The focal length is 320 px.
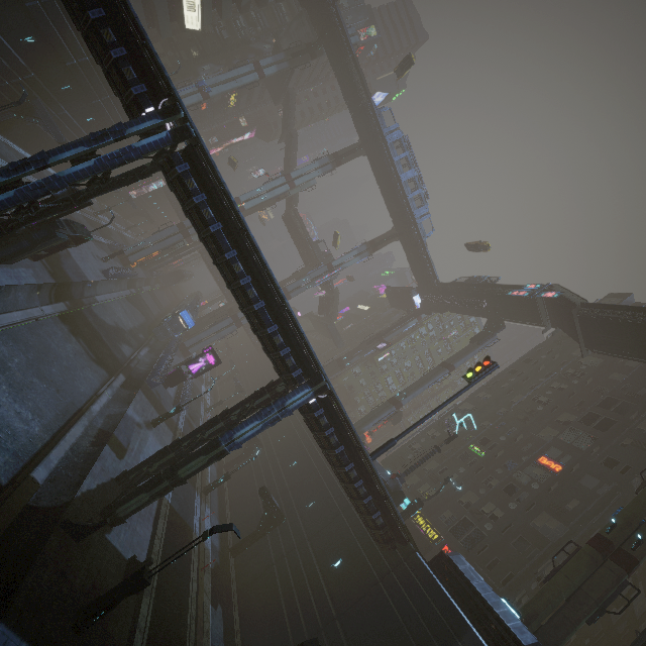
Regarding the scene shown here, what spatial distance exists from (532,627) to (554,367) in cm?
3502

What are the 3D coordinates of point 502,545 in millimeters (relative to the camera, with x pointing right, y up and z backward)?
(15826, -19660, -28531)

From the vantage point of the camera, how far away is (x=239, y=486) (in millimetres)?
34062

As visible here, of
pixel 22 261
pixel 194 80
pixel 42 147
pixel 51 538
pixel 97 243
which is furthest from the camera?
pixel 194 80

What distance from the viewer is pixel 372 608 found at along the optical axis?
61.0ft

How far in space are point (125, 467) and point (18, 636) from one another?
999cm

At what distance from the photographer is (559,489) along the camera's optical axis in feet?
99.9

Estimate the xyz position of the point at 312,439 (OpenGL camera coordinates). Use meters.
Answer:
(-1.16, -12.77, -35.38)

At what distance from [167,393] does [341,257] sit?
35024 millimetres

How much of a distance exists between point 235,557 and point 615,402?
40462mm

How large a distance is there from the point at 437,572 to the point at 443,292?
42.7 m

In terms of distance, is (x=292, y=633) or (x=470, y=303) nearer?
(x=292, y=633)

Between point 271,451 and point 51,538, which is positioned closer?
point 51,538

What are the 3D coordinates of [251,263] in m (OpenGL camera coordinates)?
(-3.32, 2.75, -15.06)

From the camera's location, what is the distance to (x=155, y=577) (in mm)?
15945

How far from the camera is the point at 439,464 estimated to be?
36.6 meters

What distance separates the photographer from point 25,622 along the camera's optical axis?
9.52m

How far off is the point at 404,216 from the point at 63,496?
52.4 meters

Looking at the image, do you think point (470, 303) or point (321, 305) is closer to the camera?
point (470, 303)

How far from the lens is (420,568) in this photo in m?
19.1

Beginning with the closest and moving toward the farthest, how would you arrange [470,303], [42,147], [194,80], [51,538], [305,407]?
[51,538] < [305,407] < [42,147] < [470,303] < [194,80]

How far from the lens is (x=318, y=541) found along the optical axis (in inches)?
945

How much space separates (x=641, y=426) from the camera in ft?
106
